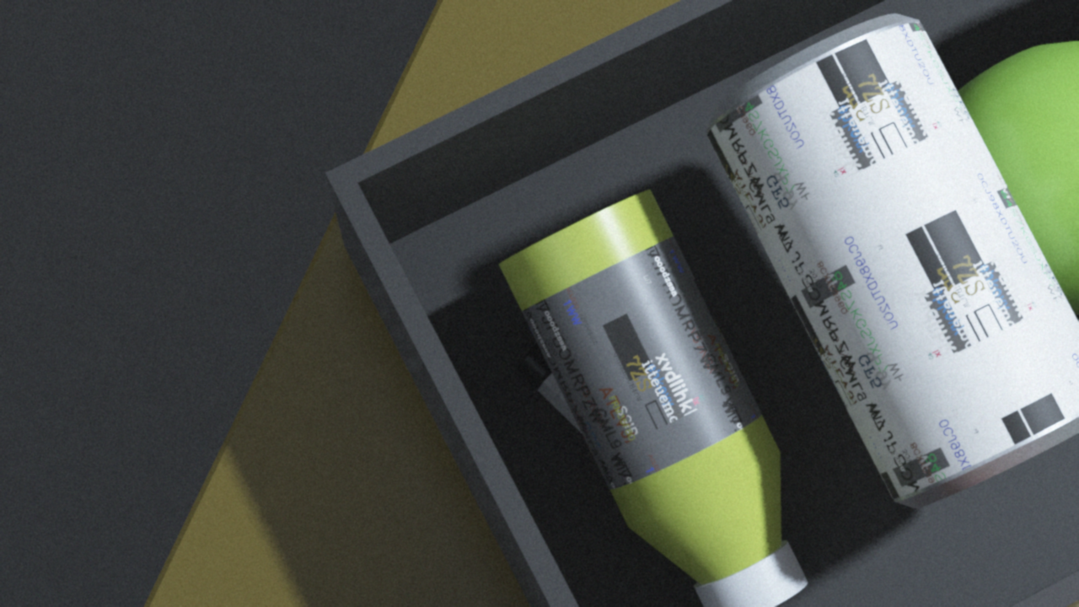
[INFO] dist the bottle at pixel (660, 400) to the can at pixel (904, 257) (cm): 8
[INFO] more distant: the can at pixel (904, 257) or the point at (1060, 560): point at (1060, 560)
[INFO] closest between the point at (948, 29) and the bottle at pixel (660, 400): bottle at pixel (660, 400)
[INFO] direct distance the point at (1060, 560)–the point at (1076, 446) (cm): 4
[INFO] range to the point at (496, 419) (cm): 69
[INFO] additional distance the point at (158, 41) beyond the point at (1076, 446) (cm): 77
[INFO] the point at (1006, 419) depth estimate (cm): 59
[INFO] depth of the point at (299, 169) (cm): 144
